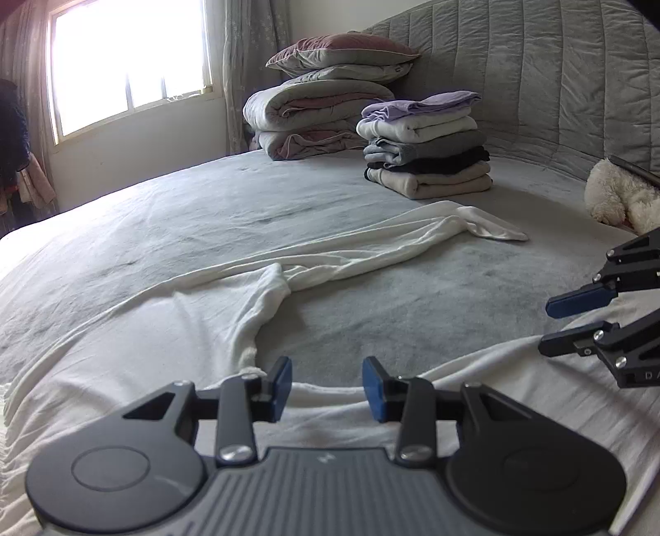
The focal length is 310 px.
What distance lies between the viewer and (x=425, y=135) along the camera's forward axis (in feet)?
1.487

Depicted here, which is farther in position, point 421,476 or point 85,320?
point 85,320

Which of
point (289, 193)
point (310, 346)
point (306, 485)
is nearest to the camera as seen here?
point (306, 485)

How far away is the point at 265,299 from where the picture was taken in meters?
0.240

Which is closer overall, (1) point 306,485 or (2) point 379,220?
(1) point 306,485

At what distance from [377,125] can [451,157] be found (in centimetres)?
14.3

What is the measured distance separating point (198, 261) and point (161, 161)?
7.456 ft

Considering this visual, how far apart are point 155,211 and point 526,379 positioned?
74.3 cm

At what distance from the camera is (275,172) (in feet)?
2.590

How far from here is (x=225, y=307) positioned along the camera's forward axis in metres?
0.266

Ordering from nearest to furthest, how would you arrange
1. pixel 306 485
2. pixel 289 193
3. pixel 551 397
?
pixel 306 485
pixel 551 397
pixel 289 193

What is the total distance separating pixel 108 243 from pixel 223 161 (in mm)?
865

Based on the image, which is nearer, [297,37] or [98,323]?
[98,323]

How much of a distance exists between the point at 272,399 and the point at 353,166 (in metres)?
0.739

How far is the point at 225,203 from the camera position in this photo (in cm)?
58.7

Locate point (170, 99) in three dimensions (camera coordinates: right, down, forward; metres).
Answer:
(-1.259, -1.544, 1.918)

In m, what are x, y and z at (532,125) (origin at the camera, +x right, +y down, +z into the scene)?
(0.592, -0.472, 0.641)

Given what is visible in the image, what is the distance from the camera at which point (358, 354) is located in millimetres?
205

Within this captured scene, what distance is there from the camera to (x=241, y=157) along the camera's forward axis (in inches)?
49.44

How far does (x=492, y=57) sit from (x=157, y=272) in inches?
43.08

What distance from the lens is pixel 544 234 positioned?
0.340 meters

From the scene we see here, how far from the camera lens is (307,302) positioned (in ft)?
0.854

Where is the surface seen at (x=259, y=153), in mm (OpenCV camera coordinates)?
(-294, -606, 1257)
